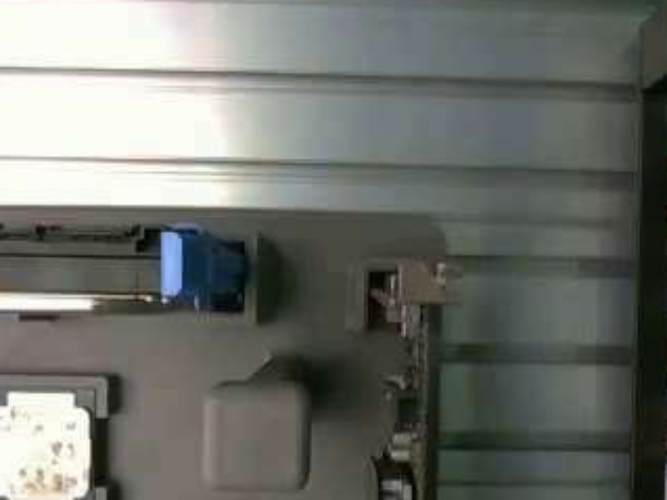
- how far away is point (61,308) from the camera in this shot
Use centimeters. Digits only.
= 22.1
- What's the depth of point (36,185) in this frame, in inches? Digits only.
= 14.7
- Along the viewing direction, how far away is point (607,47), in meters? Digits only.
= 0.370
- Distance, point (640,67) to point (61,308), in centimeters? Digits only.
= 27.4
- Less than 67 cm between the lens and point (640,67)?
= Yep
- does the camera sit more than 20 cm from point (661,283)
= Yep
